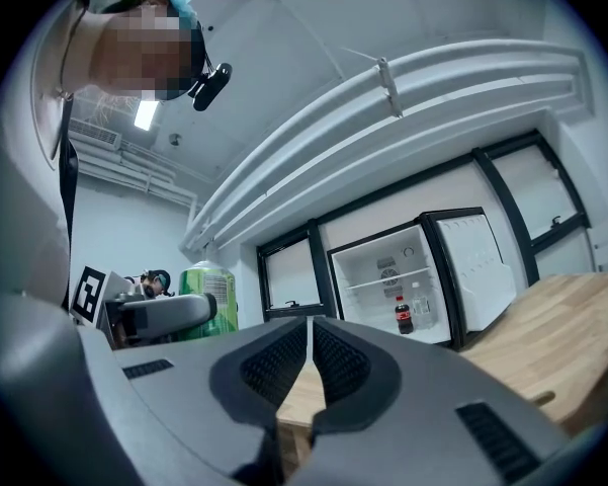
If I'm looking through this camera, how far away is the cola bottle at (403, 315), in meters? No need to be exact. Reply in plain English.
Approximately 0.51 meters.
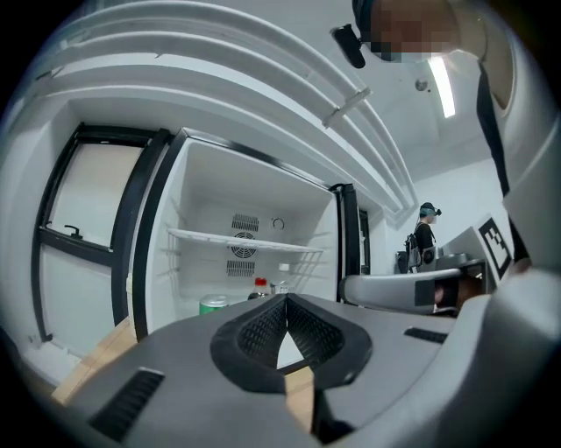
If I'm looking through this camera, how far away is the spot at pixel (331, 113), in meters? No need to be exact. Reply in plain English.
Approximately 0.75 meters.
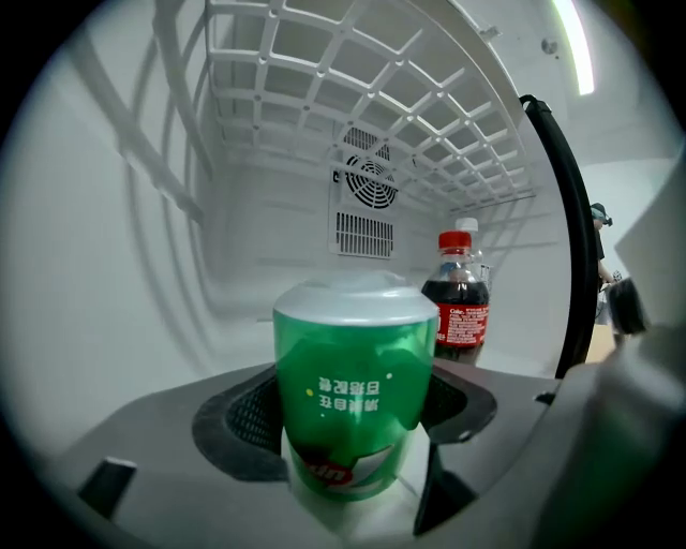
If I'm looking through this camera, how far away is the cola bottle at (459, 307), in meters? No need to be exact. Reply in plain English.
Approximately 0.10 meters.
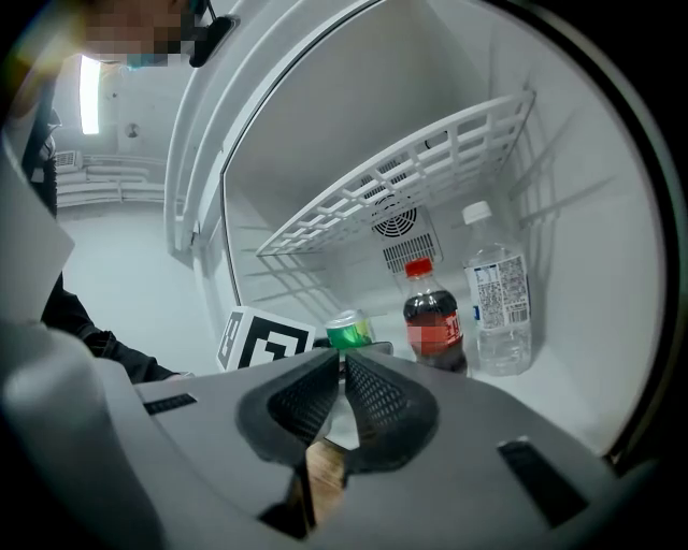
If I'm looking through this camera, how far away is the cola bottle at (434, 322), in meters? No need to be exact. Reply in plain English.
Approximately 0.15 meters.
